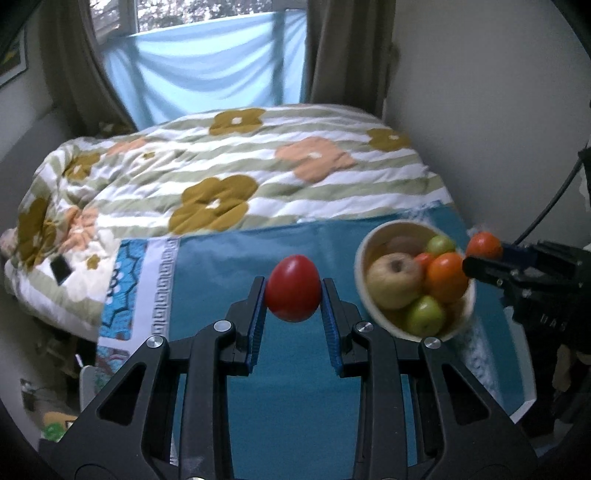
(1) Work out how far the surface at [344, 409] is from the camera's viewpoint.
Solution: 19.2cm
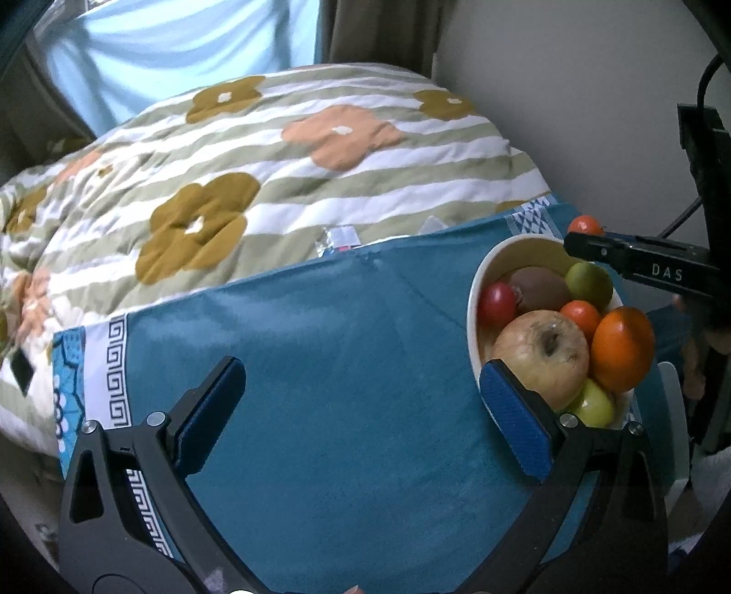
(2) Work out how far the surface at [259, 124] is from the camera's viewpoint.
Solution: 62.3cm
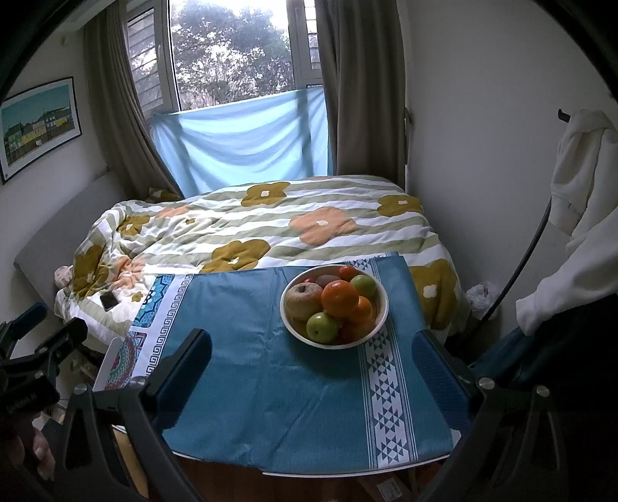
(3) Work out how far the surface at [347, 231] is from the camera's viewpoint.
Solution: 98.5cm
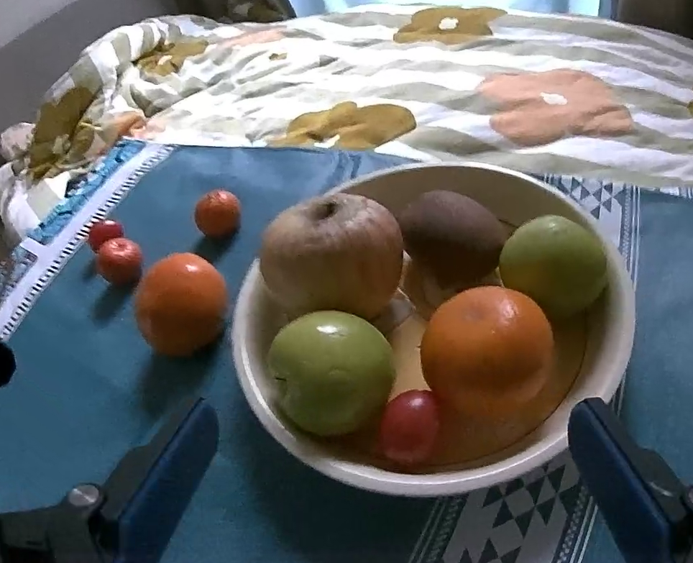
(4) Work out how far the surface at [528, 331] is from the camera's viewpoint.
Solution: 16.0cm
